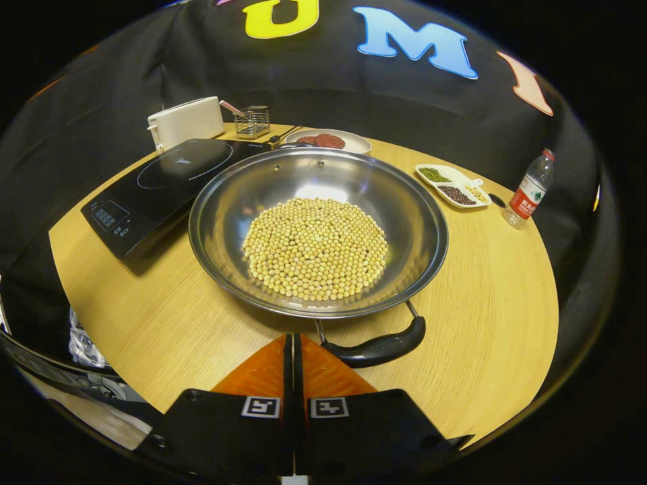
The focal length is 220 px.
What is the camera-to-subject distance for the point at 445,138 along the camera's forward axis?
514 millimetres

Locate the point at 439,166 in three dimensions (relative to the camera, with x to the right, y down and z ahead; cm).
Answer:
(30.3, -21.8, 46.4)

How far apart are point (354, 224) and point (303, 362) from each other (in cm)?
20.7

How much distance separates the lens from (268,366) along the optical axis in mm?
96

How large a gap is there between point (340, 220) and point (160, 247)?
0.820 ft

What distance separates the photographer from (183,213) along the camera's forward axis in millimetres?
236

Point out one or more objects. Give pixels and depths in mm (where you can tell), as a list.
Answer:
- red label (524,207)
- black induction cooktop (157,186): 253 mm
- pot (400,202): 266 mm
- white box-shaped appliance (187,121): 400 mm
- small wire basket (253,121)

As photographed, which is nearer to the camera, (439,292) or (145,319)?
(145,319)

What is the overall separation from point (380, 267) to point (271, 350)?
161 millimetres

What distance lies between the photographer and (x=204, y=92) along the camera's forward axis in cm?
56.2

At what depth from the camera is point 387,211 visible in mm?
277

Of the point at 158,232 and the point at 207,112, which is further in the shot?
the point at 207,112

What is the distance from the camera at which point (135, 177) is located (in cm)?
27.1

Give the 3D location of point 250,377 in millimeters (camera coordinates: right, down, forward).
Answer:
(-33, 76, 82)

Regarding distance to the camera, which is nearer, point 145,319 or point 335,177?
point 145,319

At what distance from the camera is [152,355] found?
140mm

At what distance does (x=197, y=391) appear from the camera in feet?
0.18

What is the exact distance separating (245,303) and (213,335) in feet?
0.17
